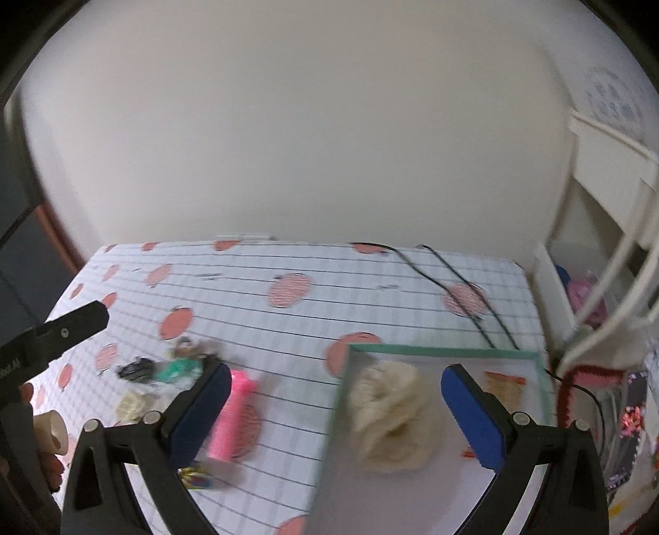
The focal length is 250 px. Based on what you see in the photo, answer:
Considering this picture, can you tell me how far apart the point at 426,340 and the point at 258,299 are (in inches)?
9.70

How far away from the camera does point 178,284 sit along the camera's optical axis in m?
0.426

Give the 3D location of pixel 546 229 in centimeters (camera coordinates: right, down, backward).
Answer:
(41.9, -12.0, -35.7)

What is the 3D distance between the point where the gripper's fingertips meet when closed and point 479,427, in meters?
0.080

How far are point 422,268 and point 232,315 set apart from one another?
29.7 cm

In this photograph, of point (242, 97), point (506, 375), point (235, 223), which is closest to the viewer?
point (506, 375)

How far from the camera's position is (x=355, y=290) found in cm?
36.2

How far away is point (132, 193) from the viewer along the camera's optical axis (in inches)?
21.15

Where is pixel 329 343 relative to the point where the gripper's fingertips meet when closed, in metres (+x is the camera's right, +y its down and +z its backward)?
(-0.006, 0.029, -0.179)

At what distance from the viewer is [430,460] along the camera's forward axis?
0.194 metres

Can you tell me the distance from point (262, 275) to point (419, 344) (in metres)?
0.267

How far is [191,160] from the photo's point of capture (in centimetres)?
44.3

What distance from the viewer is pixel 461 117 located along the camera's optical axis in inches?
11.36

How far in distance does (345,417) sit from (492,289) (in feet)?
0.914

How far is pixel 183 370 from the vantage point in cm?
29.2

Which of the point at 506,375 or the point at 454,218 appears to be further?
the point at 454,218

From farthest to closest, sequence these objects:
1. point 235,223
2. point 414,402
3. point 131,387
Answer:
point 235,223 → point 131,387 → point 414,402

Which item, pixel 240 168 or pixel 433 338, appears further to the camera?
pixel 240 168

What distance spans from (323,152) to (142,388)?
19.07 inches

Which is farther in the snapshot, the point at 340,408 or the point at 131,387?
the point at 131,387

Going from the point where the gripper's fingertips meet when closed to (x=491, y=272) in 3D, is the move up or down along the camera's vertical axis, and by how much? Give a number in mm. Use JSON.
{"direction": "up", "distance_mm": 65}

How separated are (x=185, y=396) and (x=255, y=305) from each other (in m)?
0.300

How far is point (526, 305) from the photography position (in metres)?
0.300

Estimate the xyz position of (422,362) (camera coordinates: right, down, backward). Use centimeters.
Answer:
(9.8, 8.1, -26.2)

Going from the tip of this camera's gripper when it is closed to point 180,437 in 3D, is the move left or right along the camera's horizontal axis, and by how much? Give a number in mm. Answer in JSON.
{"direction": "left", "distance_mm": 49}

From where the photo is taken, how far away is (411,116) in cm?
31.2

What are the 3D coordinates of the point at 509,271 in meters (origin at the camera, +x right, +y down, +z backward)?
(0.291, -0.031, -0.348)
